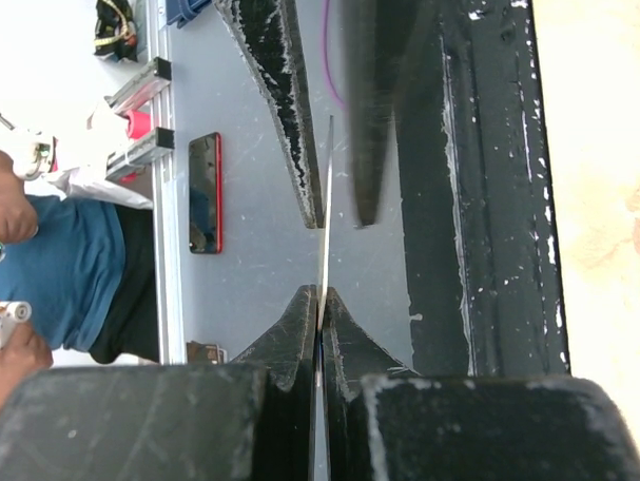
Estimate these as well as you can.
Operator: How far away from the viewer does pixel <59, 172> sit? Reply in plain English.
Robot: It's 0.779 m away.
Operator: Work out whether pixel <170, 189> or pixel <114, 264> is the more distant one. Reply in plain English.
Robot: Pixel <114, 264> is deeper.
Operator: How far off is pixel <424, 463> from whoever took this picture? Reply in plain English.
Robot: It's 0.029 m away.
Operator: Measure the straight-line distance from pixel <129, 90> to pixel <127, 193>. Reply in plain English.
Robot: Best guess: 0.212 m.
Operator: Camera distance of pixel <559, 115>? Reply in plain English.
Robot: I'd estimate 0.263 m.
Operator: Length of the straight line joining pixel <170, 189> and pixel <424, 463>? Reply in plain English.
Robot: ~0.658 m
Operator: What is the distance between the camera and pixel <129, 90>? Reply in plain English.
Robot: Its depth is about 0.696 m.
